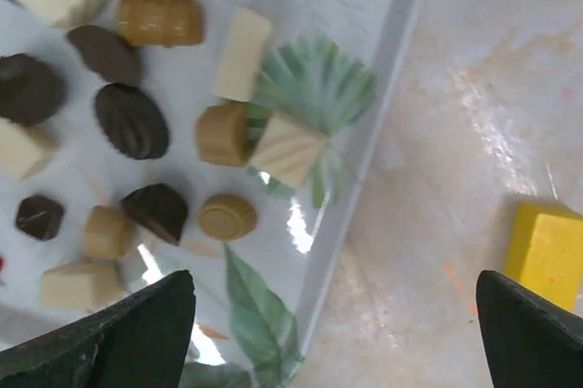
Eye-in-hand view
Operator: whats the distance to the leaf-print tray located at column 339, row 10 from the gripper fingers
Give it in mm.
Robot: About 117 millimetres straight-line.
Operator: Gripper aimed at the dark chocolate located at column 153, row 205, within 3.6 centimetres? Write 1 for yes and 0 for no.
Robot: 0
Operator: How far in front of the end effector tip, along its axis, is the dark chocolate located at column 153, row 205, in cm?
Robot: The dark chocolate located at column 153, row 205: 5.2 centimetres.
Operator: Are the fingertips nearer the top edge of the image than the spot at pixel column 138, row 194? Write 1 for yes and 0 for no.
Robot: 0.
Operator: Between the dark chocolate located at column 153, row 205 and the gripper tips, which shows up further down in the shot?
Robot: The gripper tips are further down in the shot.
